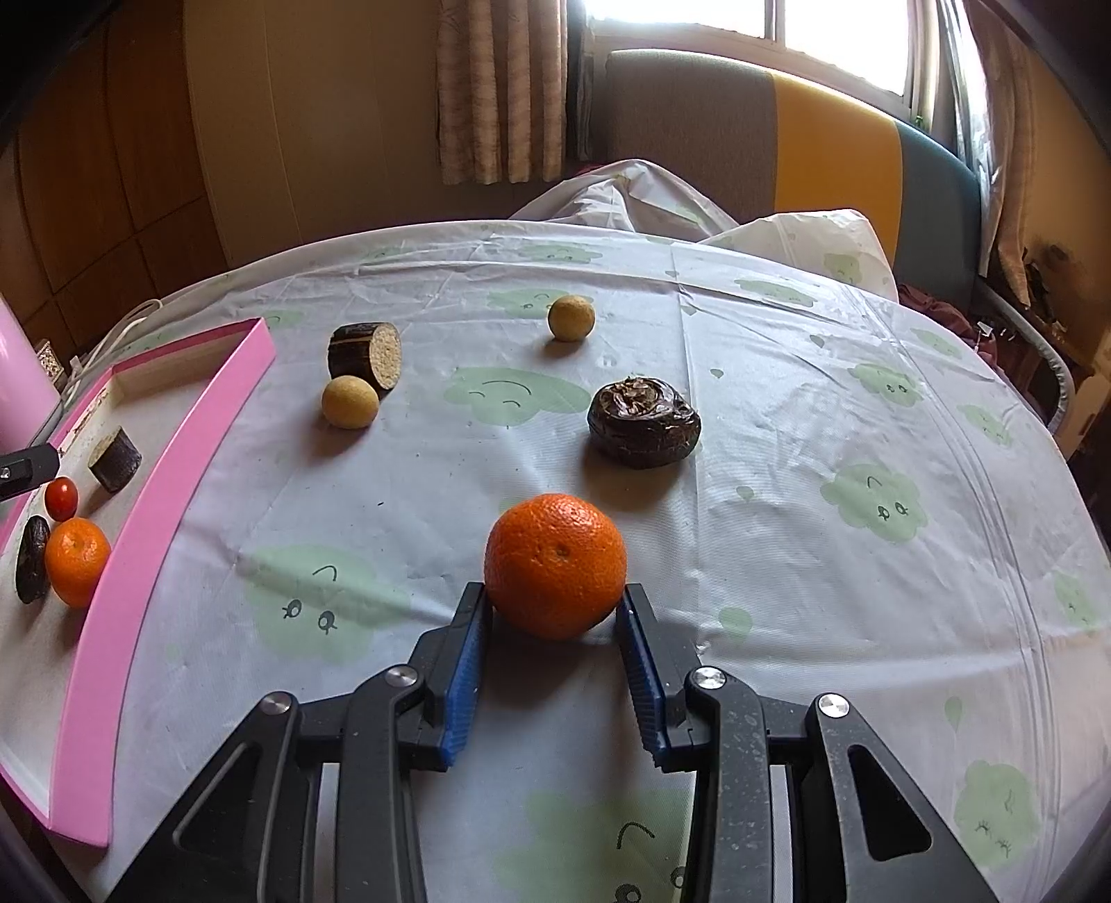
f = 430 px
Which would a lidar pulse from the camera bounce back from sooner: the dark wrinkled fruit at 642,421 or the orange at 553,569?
The orange.
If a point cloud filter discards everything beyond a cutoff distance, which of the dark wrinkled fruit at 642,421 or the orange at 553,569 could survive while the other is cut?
The orange.
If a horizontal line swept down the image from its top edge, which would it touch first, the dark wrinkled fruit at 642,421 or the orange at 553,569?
The dark wrinkled fruit.
